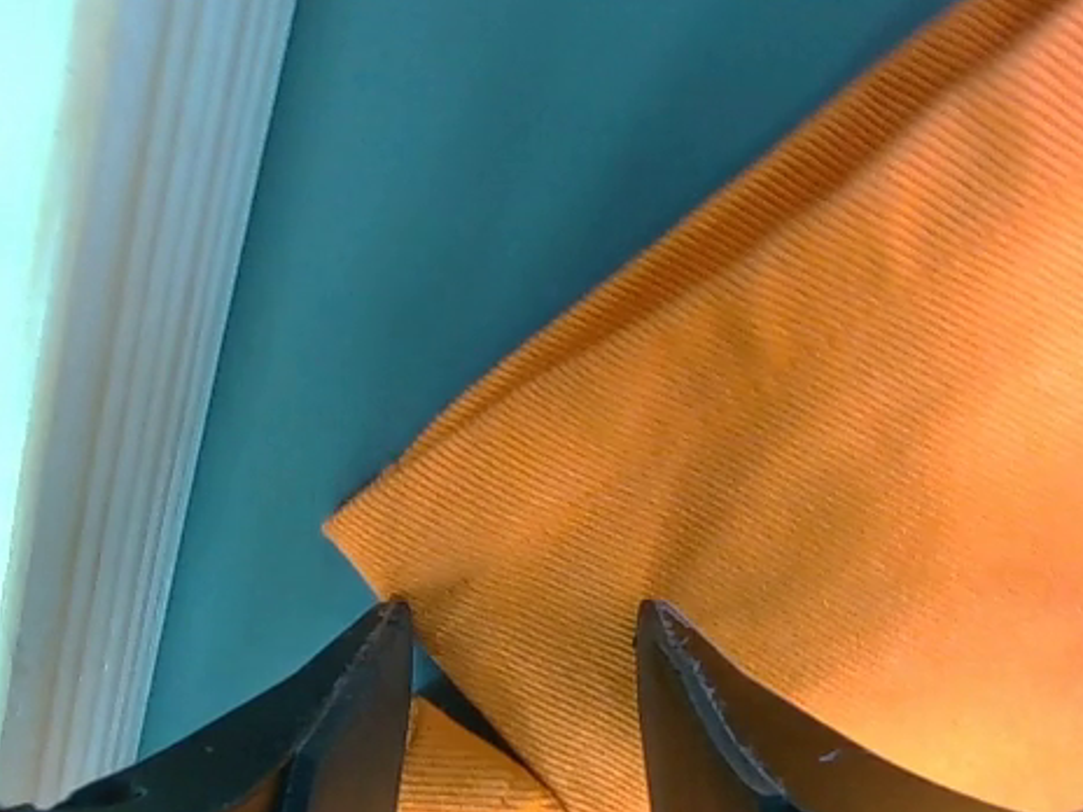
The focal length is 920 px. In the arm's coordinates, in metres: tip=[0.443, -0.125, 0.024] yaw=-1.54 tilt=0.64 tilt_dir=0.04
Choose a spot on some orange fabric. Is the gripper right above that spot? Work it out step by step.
Orange fabric: pixel (904, 418)
Where the gripper would land: (519, 625)
Offset right in the picture: about 0.058 m
Offset up in the picture: about 0.034 m
Picture right, in the arm's axes = (cos(yaw), sin(yaw)) = (cos(-1.54), sin(-1.54)) = (0.031, -1.000)
Picture up, in the arm's axes = (-sin(yaw), cos(yaw)) = (1.000, 0.031)
Move = offset right * picture right + offset up * picture up = 0.058 * (0.031, -1.000) + 0.034 * (1.000, 0.031) = (0.036, -0.057) m
New position = tip + move = (0.443, -0.125) + (0.036, -0.057) = (0.479, -0.182) m
Distance to move = sqrt(0.036^2 + (-0.057)^2) = 0.067 m
Lined up (within 0.02 m)? 0.067 >= 0.02, so no
